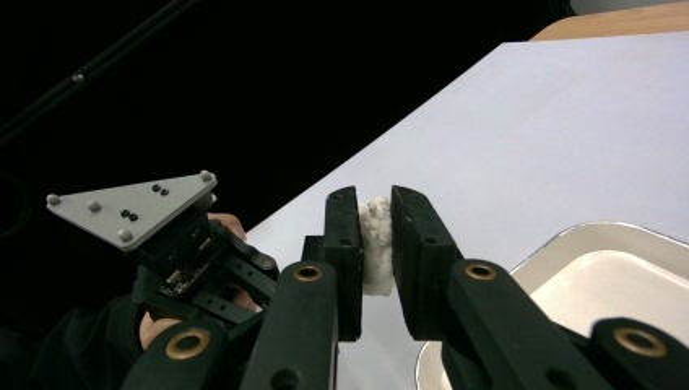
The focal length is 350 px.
Subtracting the depth of the point at (x=613, y=249) from that of the point at (x=525, y=158) gives 108 mm.
Subtracting the depth of the point at (x=658, y=208) from that of the point at (x=483, y=199) gives 91 mm.
Subtracting the depth of the point at (x=572, y=356) from that of the point at (x=478, y=155) gives 302 mm.
The point at (x=525, y=158) and the point at (x=478, y=155) sit about 49 mm from each other.
